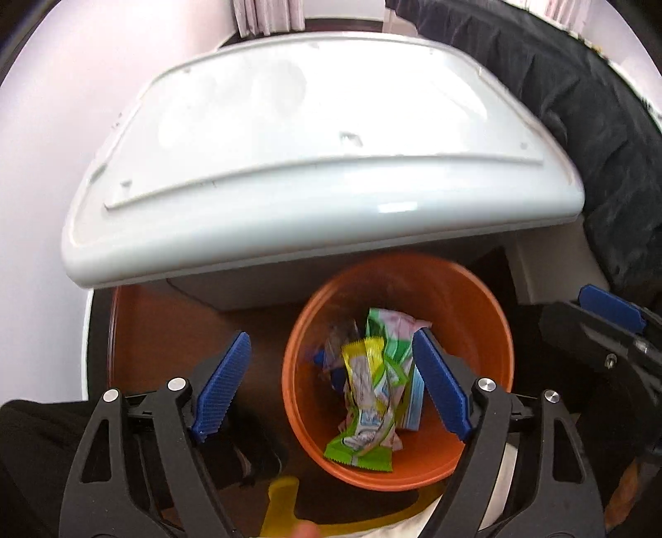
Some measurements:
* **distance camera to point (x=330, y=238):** 0.16 meters
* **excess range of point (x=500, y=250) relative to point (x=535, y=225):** 0.26 meters
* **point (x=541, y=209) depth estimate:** 0.18 meters
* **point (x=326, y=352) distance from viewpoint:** 0.34 meters
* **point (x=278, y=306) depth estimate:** 0.52 meters
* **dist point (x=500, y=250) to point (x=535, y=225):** 0.30 meters
